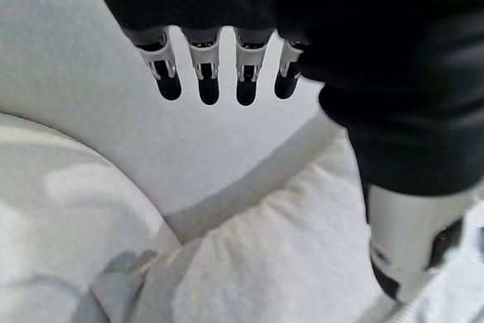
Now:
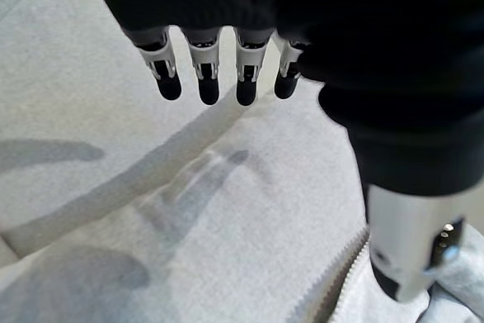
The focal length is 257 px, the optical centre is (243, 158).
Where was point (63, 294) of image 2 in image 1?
[238, 256]
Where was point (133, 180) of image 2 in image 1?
[249, 180]
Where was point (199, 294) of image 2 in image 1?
[322, 263]
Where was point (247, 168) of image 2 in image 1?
[349, 177]
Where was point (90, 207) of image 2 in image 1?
[220, 200]
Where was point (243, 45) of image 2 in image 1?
on the gripper
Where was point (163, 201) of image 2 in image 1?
[289, 200]
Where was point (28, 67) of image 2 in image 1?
[183, 106]
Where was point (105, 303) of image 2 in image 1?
[264, 263]
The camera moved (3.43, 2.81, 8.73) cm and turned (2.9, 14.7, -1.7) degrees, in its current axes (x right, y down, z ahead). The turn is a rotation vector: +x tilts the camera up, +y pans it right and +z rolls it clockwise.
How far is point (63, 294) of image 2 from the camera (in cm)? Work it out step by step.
Match in image 1: (238, 256)
Lens distortion: small
With the camera's turn undone = (238, 256) rotated by (-2.9, -14.7, 1.7) degrees = (166, 274)
Disparity in x = 166 - 63 = 103 px
Pixels from centre = 166 - 243 = -77 px
Depth = (focal length * move right - pixels from centre * move ahead) / disparity = (257 * 3.43 - (-77) * 8.73) / 103 = (881.51 - (-672.21)) / 103 = 1553.72 / 103 = 15.1 cm
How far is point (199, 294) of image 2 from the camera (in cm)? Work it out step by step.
Match in image 1: (322, 263)
Lens distortion: small
With the camera's turn undone = (322, 263) rotated by (-2.9, -14.7, 1.7) degrees = (251, 275)
Disparity in x = 251 - 199 = 52 px
Pixels from centre = 251 - 243 = 8 px
Depth = (focal length * move right - pixels from centre * move ahead) / disparity = (257 * 3.43 - 8 * 8.73) / 52 = (881.51 - 69.84) / 52 = 811.67 / 52 = 15.6 cm
